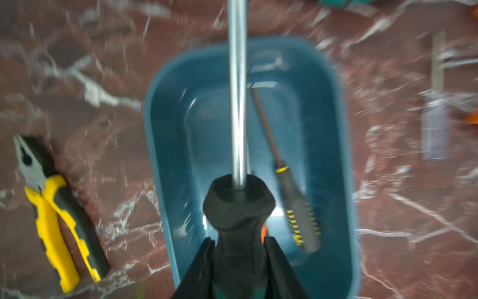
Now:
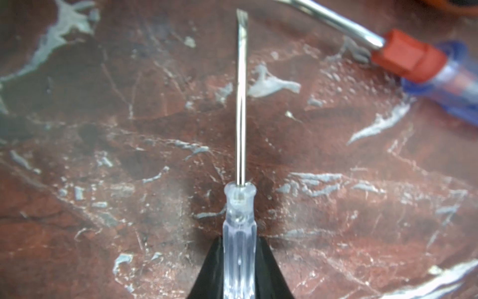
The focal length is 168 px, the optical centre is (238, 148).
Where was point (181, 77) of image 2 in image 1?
[415, 48]
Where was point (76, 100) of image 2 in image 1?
[374, 53]
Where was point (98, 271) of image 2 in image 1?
[361, 134]
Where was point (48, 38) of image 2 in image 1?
[371, 29]
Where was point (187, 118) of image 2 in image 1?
[415, 65]
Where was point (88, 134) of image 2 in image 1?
[375, 67]
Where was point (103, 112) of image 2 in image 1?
[383, 59]
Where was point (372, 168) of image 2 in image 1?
out of view
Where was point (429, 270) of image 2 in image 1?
out of view
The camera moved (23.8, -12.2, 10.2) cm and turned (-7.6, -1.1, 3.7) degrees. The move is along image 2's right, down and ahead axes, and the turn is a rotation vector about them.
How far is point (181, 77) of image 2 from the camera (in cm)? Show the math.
Same point in image 1: (415, 48)
Lens distortion: small, but non-square pixels can throw off triangulation
Depth ≈ 7.9 cm
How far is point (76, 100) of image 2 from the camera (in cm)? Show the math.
Same point in image 1: (374, 53)
Lens distortion: small, but non-square pixels can throw off triangulation
Depth ≈ 8.0 cm
